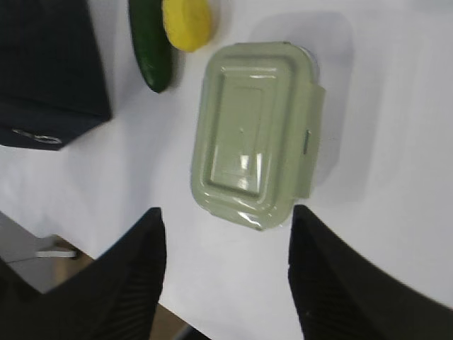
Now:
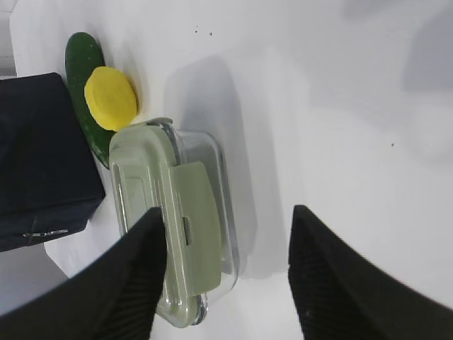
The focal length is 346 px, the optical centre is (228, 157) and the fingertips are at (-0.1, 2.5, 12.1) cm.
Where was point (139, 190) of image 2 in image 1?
[253, 99]
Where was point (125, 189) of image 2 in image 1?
[225, 98]
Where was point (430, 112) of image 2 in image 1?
out of view
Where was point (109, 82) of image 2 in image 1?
[196, 1]
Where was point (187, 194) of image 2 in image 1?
[315, 111]
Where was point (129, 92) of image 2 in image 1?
[208, 17]
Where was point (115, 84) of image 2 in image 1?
[200, 5]
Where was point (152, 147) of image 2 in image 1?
[295, 62]
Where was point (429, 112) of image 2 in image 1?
out of view
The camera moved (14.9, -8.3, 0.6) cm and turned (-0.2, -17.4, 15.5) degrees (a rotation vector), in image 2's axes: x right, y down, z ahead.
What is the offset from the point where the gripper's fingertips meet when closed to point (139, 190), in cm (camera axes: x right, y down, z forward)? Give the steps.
Match in image 1: (253, 99)
Lens distortion: small
Corrected for the turn = (253, 99) rotated by (0.2, 17.4, -15.5) degrees = (345, 74)
Shift in x = 345 - 139 = 206 px
Pixels from centre = 345 - 228 = 117 px
Depth = (focal length * move right - pixels from centre * move ahead) / shift = (346 * 14.9 - 117 * 0.6) / 206 = (5155.4 - 70.2) / 206 = 5085.2 / 206 = 24.7 cm
Right of the camera = (x - centre x) * depth / focal length = (139 - 228) * 24.7 / 346 = -6.4 cm
Down from the camera = (y - centre y) * depth / focal length = (190 - 157) * 24.7 / 346 = 2.4 cm
Offset = (right, down, depth) - fingertips = (-6.4, 2.4, 24.7) - (-0.1, 2.5, 12.1) = (-6.3, -0.1, 12.6) cm
Between the fingers? no
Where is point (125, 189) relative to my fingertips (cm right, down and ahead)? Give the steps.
Match in image 1: (225, 98)
Lens distortion: small
Corrected for the turn = (225, 98) rotated by (0.2, 17.4, -15.5) degrees = (315, 83)
Shift in x = 315 - 125 = 190 px
Pixels from centre = 315 - 228 = 87 px
Depth = (focal length * move right - pixels from centre * move ahead) / shift = (346 * 14.9 - 87 * 0.6) / 190 = (5155.4 - 52.2) / 190 = 5103.2 / 190 = 26.9 cm
Right of the camera = (x - centre x) * depth / focal length = (125 - 228) * 26.9 / 346 = -8.0 cm
Down from the camera = (y - centre y) * depth / focal length = (189 - 157) * 26.9 / 346 = 2.5 cm
Offset = (right, down, depth) - fingertips = (-8.0, 2.5, 26.9) - (-0.1, 2.5, 12.1) = (-7.9, 0.0, 14.8) cm
Between the fingers? no
